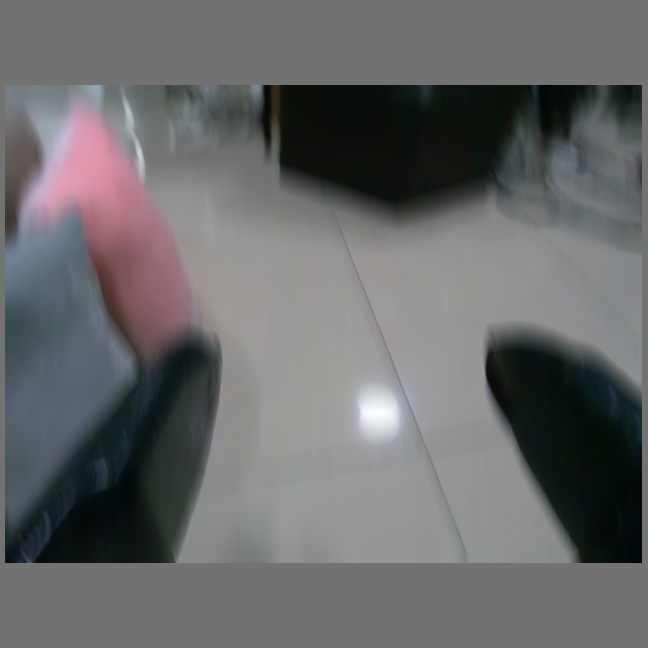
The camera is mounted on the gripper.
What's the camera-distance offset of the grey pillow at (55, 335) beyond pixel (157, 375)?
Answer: About 0.277 m.
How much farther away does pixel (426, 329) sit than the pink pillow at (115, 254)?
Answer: About 0.321 m.
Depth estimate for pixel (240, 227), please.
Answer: About 0.939 m.
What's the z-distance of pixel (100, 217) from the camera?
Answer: About 0.430 m.
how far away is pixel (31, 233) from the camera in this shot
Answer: About 0.357 m.
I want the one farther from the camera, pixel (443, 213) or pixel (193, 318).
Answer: Pixel (443, 213).
